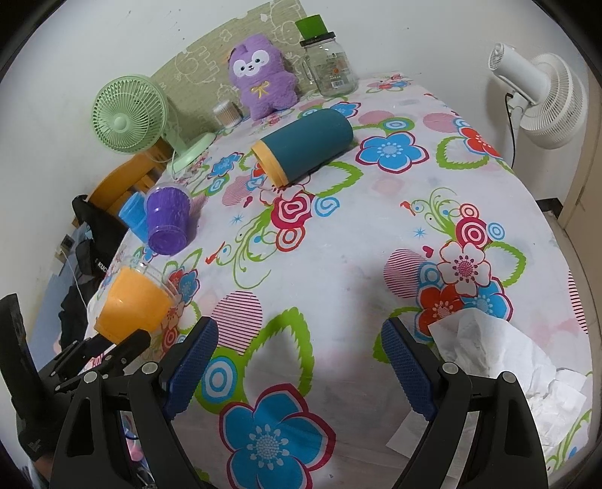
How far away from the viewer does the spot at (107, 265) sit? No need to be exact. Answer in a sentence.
The spot at (107, 265) sits 78 cm from the camera.
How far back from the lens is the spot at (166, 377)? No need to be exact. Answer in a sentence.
From where the picture was taken, the spot at (166, 377) is about 6 cm away.
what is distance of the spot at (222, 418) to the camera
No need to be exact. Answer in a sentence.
The distance from the camera to the spot at (222, 418) comes out to 13 cm.
